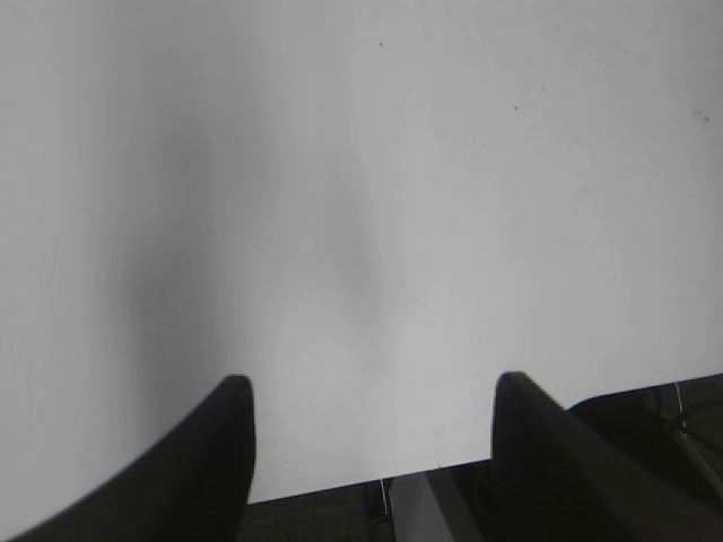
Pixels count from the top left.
point [163, 416] distance from point [175, 465] (m) = 0.249
farthest of point [72, 58] and point [175, 465] = point [72, 58]
distance between point [198, 248] and point [109, 69] (m) = 0.109
measured depth of point [198, 248] (m) = 0.310
